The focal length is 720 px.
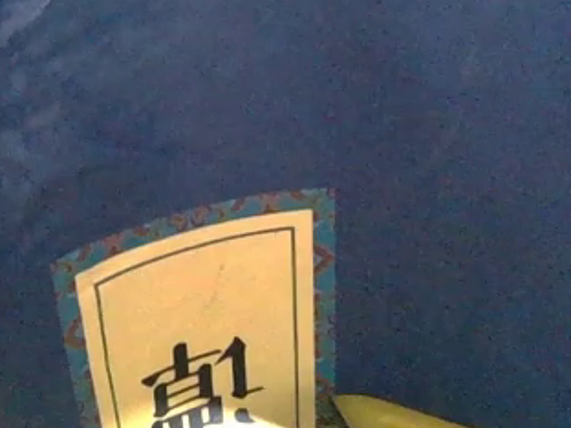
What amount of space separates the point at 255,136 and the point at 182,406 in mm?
36

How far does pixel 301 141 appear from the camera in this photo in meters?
0.092

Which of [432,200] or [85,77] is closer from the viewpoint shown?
[85,77]

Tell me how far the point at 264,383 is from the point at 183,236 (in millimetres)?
23

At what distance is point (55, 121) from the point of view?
78 millimetres

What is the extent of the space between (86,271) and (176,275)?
0.44 inches

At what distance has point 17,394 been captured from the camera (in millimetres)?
83

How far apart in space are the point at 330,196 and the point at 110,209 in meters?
0.029

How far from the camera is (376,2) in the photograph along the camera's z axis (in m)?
0.092

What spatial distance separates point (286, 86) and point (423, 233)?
0.105ft

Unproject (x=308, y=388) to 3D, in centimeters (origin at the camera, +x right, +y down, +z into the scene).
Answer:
(0.3, 2.3, 10.0)

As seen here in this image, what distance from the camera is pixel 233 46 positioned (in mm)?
84

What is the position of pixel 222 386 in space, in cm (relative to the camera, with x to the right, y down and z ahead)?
(-0.8, 2.2, 9.4)

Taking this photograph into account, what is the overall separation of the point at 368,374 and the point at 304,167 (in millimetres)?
33

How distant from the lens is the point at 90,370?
3.39 inches

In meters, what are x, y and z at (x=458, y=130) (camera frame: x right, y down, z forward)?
(0.024, -0.012, 0.105)

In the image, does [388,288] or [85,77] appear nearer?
[85,77]

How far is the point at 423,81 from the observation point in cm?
10.0

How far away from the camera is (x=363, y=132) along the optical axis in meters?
0.096

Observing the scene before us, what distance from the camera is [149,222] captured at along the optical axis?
0.085m
